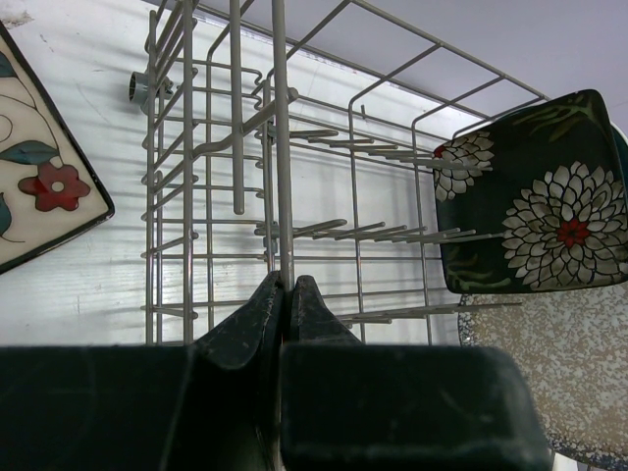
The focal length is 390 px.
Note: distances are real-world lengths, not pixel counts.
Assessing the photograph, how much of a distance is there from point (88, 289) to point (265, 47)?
311mm

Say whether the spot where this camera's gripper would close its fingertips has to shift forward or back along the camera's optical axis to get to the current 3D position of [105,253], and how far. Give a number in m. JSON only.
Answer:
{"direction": "forward", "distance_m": 0.162}

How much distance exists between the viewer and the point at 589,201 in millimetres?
364

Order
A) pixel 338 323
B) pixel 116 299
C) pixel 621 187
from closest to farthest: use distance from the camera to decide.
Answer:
pixel 338 323, pixel 116 299, pixel 621 187

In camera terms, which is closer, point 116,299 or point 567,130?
point 116,299

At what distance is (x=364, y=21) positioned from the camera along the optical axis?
437 millimetres

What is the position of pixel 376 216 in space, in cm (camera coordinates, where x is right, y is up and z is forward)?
(8.8, 2.9, 48.9)

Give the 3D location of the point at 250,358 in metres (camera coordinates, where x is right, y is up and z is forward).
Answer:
(-0.010, -0.021, 0.068)

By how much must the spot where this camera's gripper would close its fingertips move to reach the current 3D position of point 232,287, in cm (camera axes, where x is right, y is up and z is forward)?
(-6.5, -2.8, 21.4)

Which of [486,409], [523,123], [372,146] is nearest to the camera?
[486,409]

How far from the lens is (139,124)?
1.122 ft

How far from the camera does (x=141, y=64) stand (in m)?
0.35

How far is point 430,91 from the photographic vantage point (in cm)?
59.2

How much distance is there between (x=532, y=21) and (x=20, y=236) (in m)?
0.58

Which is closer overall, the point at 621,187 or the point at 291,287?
the point at 291,287

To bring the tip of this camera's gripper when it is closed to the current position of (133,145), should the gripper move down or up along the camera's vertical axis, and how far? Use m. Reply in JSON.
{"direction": "up", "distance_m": 0.099}

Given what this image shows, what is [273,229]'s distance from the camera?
372 mm

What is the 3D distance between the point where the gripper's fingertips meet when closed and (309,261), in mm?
273

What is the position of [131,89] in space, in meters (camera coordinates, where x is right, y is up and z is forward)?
(-0.148, 0.127, 0.324)

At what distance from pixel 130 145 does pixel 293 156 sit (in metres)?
0.17

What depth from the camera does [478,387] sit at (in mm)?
32

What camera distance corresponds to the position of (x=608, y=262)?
35.0cm

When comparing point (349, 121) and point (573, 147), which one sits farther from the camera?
point (349, 121)

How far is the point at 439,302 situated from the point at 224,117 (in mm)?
369

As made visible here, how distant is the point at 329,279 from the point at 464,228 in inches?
7.02

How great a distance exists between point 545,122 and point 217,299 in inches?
14.73

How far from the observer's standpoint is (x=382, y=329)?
1.532 ft
